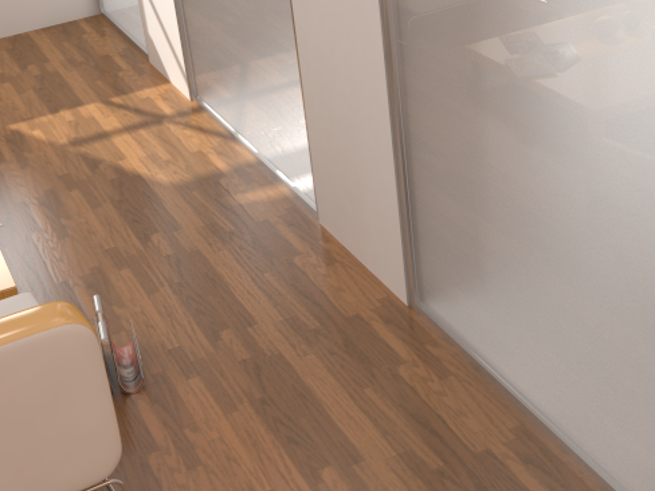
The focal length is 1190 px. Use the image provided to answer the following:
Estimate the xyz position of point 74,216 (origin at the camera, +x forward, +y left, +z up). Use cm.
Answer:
(483, 104, 12)

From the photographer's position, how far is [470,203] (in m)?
3.37

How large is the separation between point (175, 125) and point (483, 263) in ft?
8.26

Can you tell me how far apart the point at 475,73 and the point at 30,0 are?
4637 mm

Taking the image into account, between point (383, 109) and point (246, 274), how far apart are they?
919mm

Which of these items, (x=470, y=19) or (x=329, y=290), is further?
(x=329, y=290)

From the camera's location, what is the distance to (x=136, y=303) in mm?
4171

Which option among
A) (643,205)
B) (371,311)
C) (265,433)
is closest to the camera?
(643,205)

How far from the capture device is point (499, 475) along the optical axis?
3223 mm

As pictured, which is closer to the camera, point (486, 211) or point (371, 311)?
point (486, 211)

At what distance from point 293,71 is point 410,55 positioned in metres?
1.02

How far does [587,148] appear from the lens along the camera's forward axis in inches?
108

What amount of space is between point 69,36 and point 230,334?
11.8ft

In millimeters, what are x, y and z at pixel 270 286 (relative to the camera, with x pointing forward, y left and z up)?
(4181, 201, -142)

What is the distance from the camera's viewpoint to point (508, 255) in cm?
326

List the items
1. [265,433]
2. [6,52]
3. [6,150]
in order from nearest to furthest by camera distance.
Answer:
[265,433]
[6,150]
[6,52]

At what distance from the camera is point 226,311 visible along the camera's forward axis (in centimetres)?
407

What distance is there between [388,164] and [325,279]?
0.60 metres

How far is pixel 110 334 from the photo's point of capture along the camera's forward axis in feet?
12.4

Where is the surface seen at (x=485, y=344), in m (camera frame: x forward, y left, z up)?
(3.56, -0.46, -0.29)

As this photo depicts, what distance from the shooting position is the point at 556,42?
107 inches

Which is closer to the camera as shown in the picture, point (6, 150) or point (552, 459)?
point (552, 459)

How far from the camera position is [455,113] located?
129 inches
